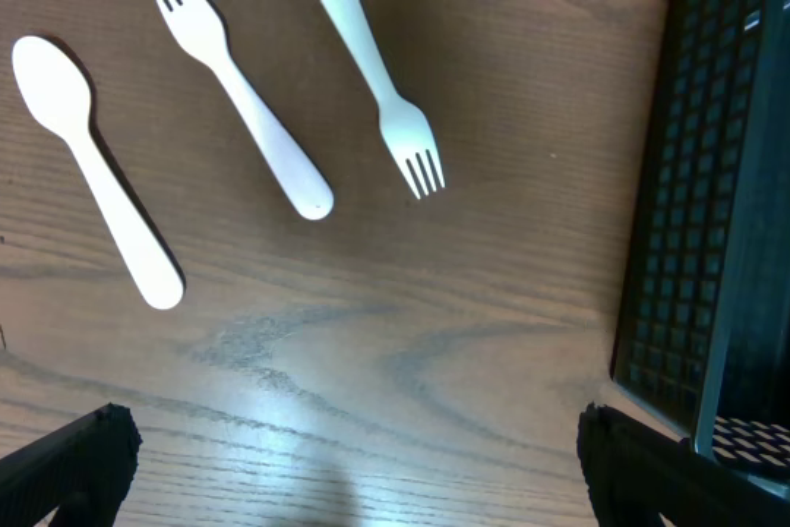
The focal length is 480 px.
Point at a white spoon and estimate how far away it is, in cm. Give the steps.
Location: (51, 82)
Edges: (28, 36), (164, 307)
Span in the image = √((164 − 28)² + (307 − 36)²) = 303 px
Actual span ≈ 16.6 cm
Depth = focal length × actual span ÷ span in the image = 480 × 16.6 ÷ 303 = 26.3 cm
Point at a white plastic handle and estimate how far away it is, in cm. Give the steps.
Location: (155, 277)
Edges: (81, 136), (172, 307)
Span in the image = √((172 − 81)² + (307 − 136)²) = 194 px
Actual span ≈ 10.7 cm
Depth = focal length × actual span ÷ span in the image = 480 × 10.7 ÷ 194 = 26.5 cm
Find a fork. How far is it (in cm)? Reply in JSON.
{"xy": [405, 133], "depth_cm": 26.3}
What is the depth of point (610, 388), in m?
0.280
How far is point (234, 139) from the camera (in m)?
0.267
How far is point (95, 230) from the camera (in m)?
0.263
